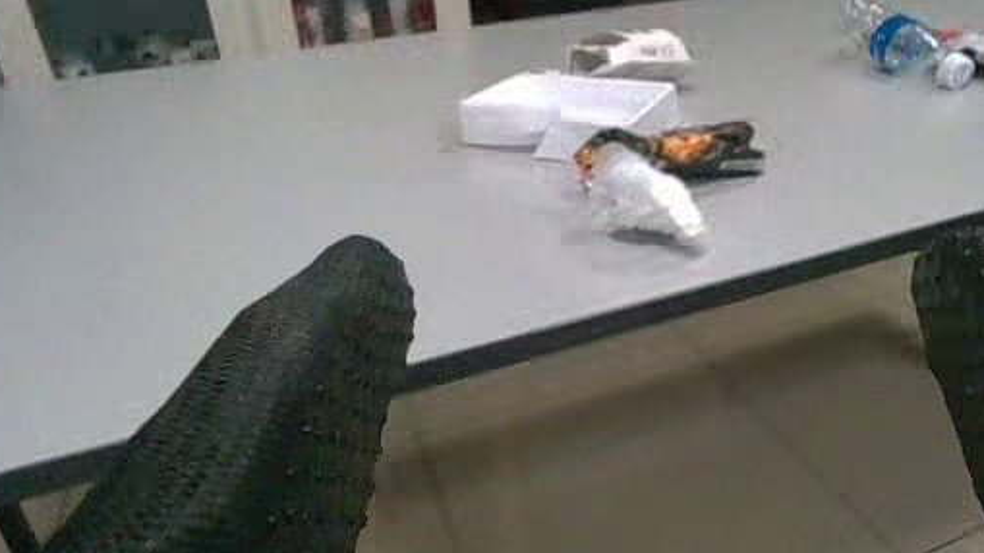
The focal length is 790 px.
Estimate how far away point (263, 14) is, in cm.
128.7
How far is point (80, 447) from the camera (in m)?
0.307
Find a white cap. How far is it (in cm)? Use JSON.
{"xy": [954, 70], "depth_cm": 68.7}
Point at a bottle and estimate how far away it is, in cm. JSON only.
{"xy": [897, 41], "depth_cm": 73.1}
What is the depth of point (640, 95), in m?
0.634
